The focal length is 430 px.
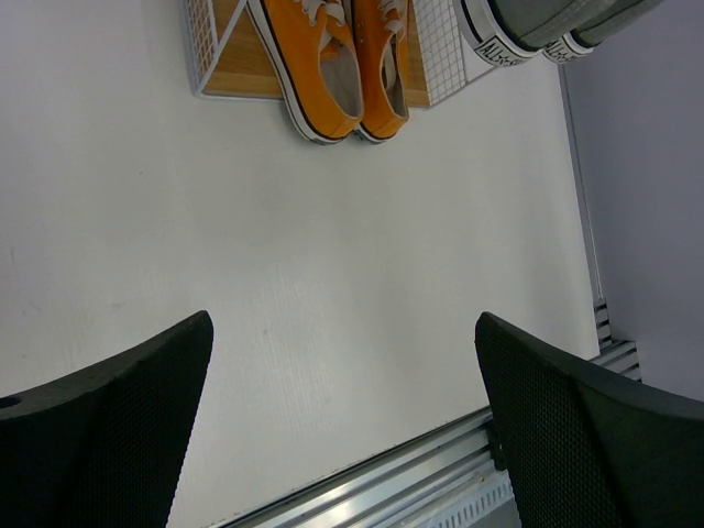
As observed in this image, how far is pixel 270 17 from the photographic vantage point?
40.9cm

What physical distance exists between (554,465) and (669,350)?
0.84 metres

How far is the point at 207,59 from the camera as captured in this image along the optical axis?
0.40 meters

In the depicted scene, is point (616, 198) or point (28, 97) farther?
point (616, 198)

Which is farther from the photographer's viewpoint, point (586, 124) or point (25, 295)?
point (586, 124)

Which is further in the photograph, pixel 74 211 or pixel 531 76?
pixel 531 76

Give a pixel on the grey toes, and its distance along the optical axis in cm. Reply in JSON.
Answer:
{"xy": [529, 28], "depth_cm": 24.2}

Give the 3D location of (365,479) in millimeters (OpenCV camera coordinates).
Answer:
(14, 241, 486)

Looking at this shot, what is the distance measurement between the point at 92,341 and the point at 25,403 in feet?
1.10

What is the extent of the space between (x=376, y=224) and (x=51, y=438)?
46.2cm

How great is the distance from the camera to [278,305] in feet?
1.47

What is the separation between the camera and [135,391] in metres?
0.09

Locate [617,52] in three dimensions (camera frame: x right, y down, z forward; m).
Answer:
(0.460, -0.372, 0.742)

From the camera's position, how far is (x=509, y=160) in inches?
25.70

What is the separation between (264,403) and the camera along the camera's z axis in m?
0.43

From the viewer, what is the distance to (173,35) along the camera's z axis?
41.0 centimetres

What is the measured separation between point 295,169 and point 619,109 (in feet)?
2.07

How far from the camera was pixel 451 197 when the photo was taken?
0.58 meters
